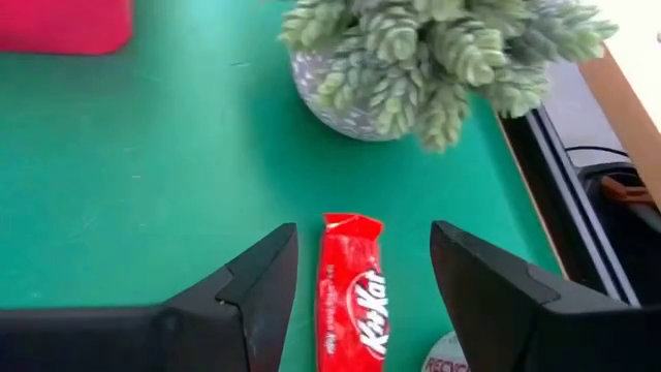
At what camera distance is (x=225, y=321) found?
2.09 inches

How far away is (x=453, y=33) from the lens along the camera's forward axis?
0.337 ft

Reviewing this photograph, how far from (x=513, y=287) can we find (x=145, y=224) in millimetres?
150

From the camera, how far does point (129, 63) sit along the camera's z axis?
0.181 m

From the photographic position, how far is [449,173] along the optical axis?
208mm

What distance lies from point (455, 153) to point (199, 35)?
0.568 ft

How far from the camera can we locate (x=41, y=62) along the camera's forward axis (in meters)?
0.169

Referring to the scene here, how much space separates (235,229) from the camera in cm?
16.4

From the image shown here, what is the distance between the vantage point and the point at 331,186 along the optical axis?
0.607ft

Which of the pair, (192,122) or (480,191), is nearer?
(192,122)

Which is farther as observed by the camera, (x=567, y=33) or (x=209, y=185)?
(x=209, y=185)

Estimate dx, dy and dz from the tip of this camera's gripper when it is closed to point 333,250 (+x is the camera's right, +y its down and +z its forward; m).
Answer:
(-0.009, 0.012, 0.047)

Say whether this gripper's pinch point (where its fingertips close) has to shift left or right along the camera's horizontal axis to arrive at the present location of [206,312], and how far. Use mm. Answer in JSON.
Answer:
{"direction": "left", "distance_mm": 31}

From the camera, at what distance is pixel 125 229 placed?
0.496 feet

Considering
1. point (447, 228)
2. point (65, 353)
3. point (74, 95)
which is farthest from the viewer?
point (74, 95)

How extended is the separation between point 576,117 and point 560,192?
0.249 ft

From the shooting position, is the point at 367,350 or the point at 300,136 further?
the point at 300,136

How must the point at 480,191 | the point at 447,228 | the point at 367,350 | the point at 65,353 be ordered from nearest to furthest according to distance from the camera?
the point at 65,353 < the point at 447,228 < the point at 367,350 < the point at 480,191

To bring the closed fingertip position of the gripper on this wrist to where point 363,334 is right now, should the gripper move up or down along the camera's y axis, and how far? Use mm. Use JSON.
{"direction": "down", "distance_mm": 45}

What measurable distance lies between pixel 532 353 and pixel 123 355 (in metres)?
0.066

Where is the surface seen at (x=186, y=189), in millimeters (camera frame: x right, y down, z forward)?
(-70, 2, 165)

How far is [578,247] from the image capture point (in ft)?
0.658

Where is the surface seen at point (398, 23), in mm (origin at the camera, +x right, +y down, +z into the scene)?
(21, -49, 102)

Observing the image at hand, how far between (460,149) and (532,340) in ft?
0.561

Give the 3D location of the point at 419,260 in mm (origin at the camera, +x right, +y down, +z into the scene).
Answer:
(49, 41, 182)

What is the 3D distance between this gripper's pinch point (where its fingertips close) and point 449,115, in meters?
0.053

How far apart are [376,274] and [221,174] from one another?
0.091 meters
